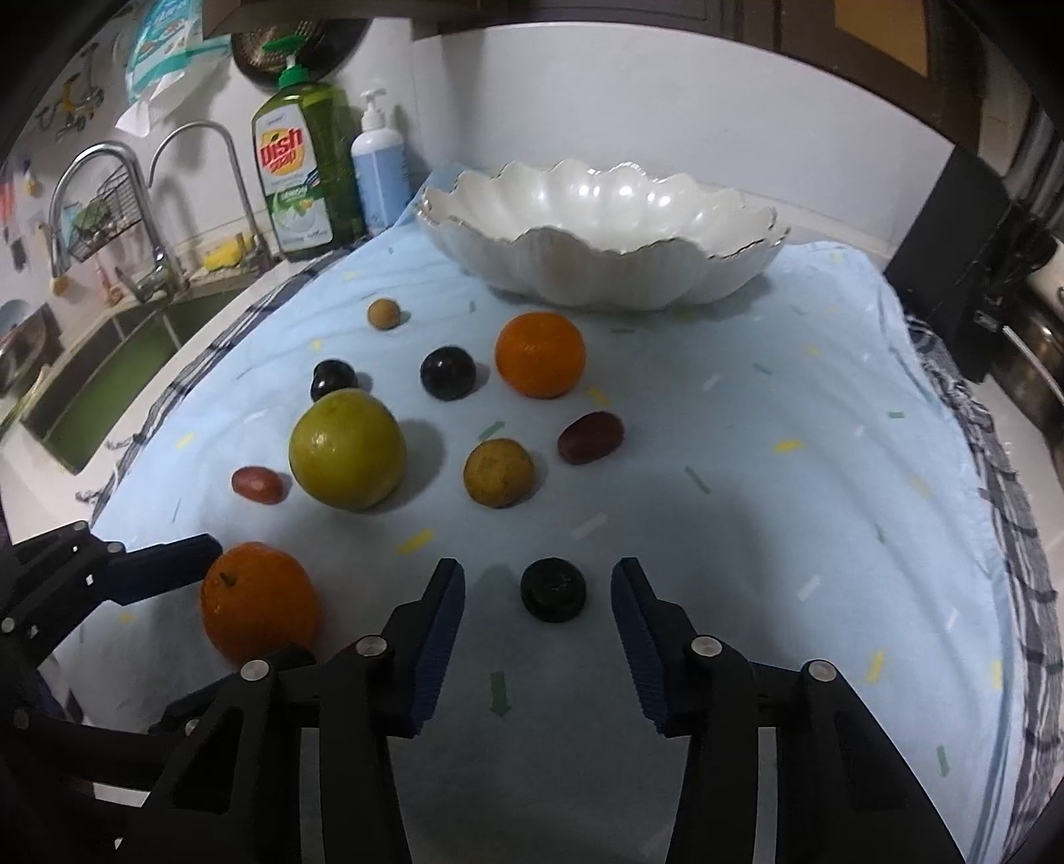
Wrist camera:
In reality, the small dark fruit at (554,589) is 2 cm wide.
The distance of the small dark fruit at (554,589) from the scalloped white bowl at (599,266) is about 16 cm.
